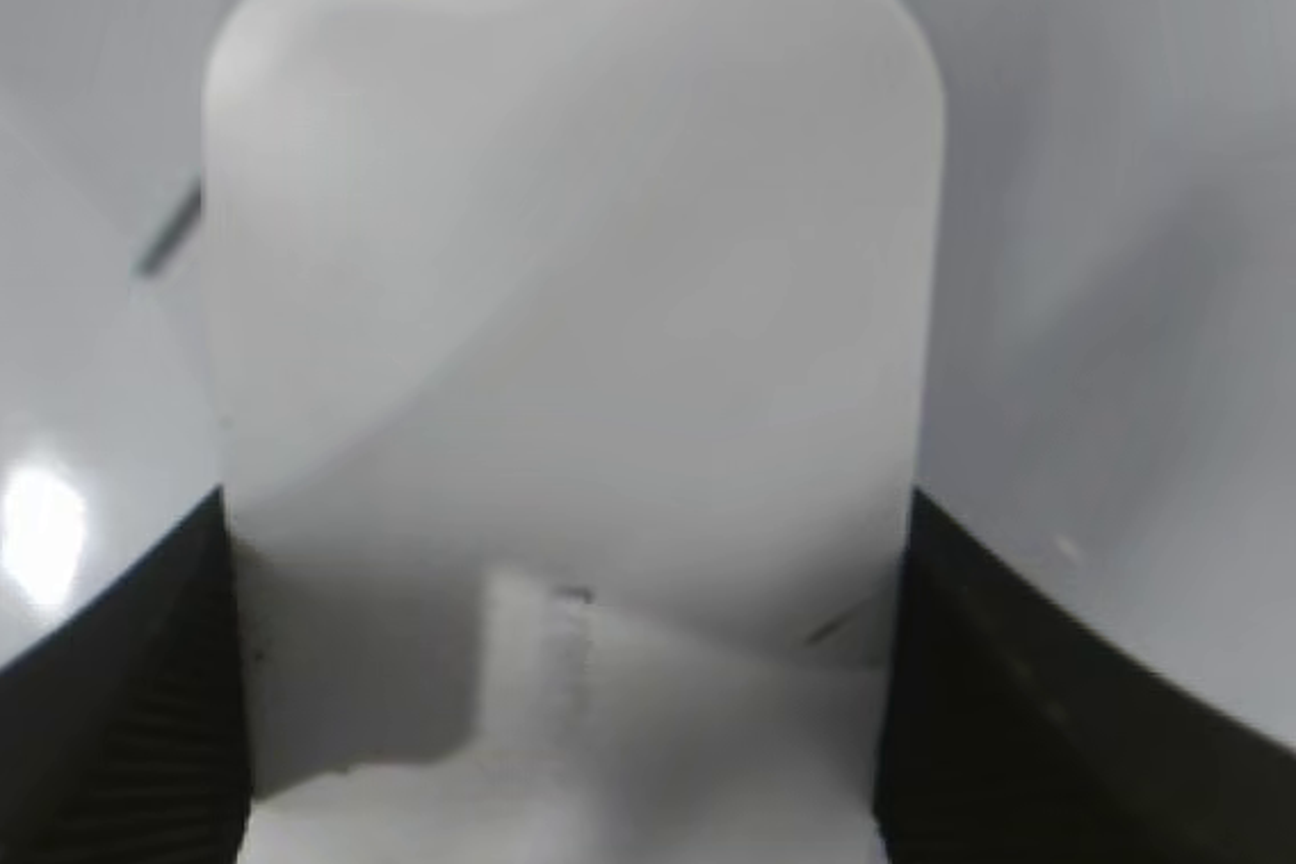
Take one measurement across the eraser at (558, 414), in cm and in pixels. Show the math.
Physical span ≈ 5.9 cm
Edge pixels: (222, 414), (918, 414)
Span in the image = 918 − 222 = 696 px
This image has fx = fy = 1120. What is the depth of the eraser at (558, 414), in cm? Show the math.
Depth = focal length × physical span / span in the image = 1120 × 5.9 / 696 = 9.5 cm
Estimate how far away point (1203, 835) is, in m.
0.06
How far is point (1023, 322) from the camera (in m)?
0.13
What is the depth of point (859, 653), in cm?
10.0
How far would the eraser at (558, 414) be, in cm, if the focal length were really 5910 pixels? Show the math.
Depth = focal length × physical span / span in the image = 5910 × 5.9 / 696 = 50.1 cm
